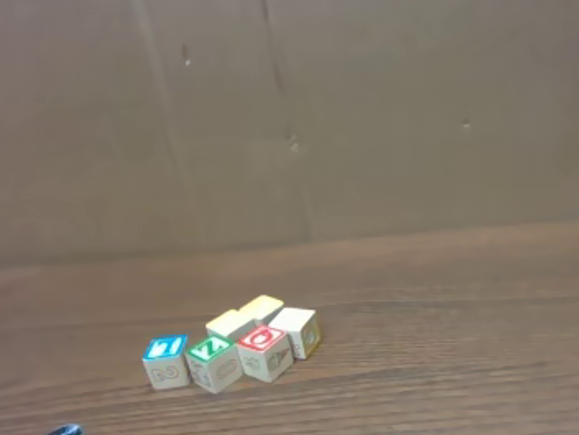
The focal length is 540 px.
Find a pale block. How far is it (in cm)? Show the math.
Pixel: (213, 358)
Opposite edges: (192, 377), (237, 349)
Size in pixels = √((237 − 192)² + (377 − 349)²) = 53 px
Actual size ≈ 4.1 cm
Distance = focal length × actual size / size in pixels = 540 × 4.1 / 53 = 41.8 cm
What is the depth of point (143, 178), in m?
0.656
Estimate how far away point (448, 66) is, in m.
0.543
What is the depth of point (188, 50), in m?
0.575
